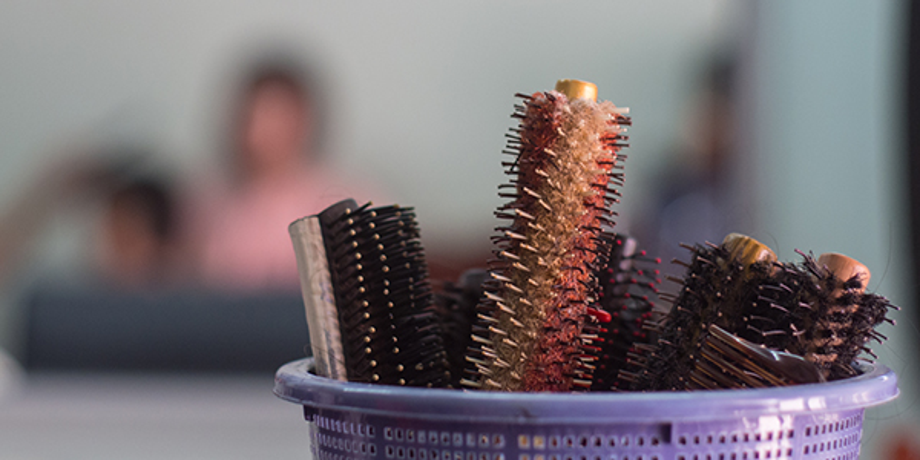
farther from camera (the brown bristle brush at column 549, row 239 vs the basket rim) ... the brown bristle brush
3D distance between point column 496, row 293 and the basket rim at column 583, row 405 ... 10.9 cm
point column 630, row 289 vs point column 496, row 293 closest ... point column 496, row 293
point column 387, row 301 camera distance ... 45.6 cm
